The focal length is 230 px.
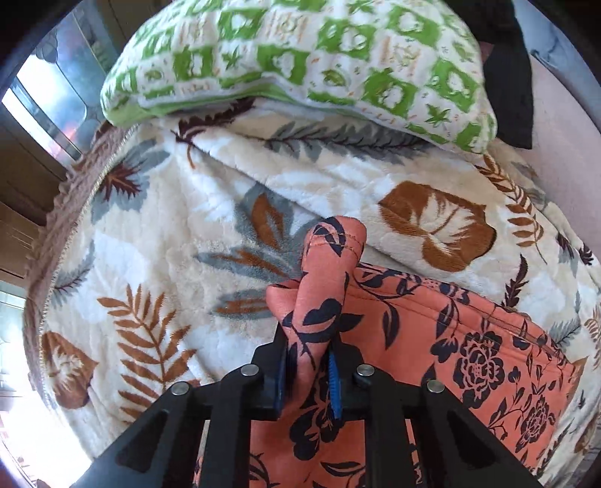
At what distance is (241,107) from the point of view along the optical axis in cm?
21.7

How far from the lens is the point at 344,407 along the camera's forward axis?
6.6 centimetres

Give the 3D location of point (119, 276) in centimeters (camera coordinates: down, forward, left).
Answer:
(1.3, 18.1, 19.0)

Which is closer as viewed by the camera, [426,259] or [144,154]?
[426,259]

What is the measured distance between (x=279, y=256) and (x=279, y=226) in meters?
0.026

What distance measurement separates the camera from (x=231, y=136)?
0.197 m

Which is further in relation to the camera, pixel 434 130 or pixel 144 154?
pixel 144 154

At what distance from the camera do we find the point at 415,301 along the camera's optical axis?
0.509ft

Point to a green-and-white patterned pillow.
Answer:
(301, 60)

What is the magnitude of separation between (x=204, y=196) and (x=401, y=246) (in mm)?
185

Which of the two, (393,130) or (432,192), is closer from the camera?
(432,192)

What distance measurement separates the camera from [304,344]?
9.6cm

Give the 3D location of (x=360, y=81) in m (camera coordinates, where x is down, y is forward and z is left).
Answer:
(-0.159, 0.149, -0.048)

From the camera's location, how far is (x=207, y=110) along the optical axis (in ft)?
0.708

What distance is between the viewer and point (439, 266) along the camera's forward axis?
0.177 meters

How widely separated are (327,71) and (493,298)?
10.34 inches

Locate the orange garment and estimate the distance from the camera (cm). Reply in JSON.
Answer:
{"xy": [432, 338], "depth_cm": 15.1}

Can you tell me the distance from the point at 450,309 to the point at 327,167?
158 millimetres

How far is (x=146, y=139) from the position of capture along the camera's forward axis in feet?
0.753
